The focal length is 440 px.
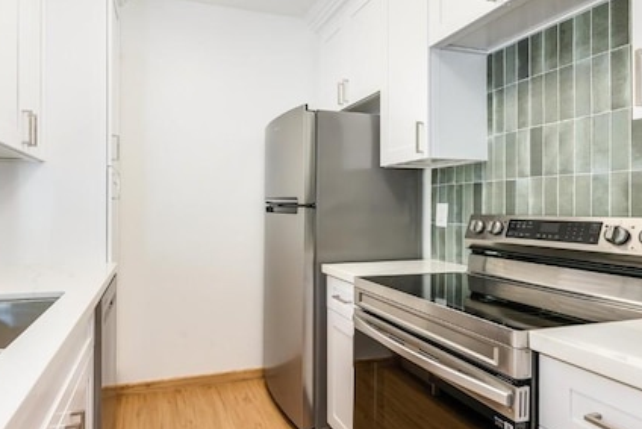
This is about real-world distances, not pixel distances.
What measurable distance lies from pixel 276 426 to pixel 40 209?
1.65 metres

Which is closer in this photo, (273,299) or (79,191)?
(79,191)

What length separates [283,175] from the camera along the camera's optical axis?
8.08 feet

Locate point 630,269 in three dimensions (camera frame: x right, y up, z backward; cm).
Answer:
(88, -15, -137)

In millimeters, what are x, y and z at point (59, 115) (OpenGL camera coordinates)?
(-1266, 477, -1961)

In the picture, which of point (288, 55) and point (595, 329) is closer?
point (595, 329)

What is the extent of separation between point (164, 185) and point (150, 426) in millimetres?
1402

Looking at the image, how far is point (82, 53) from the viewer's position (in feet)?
6.53

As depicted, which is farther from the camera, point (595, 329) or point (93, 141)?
point (93, 141)

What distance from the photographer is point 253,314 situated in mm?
2975

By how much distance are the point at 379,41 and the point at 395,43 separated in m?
0.17

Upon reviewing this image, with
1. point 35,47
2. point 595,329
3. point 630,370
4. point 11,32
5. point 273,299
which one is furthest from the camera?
point 273,299

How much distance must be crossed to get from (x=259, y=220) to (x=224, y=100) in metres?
0.85

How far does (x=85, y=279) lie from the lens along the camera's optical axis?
5.19 feet

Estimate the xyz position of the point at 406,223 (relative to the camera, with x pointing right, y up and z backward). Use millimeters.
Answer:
(442, -45, -2398)

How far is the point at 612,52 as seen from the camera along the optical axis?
1532mm

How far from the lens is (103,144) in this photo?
2.04 meters

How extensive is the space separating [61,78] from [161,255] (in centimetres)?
122

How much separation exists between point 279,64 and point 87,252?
182 cm

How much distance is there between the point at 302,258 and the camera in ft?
7.35

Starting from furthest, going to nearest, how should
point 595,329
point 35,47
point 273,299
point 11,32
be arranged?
point 273,299, point 35,47, point 11,32, point 595,329

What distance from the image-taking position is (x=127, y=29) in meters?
2.62

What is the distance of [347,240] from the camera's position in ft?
7.43
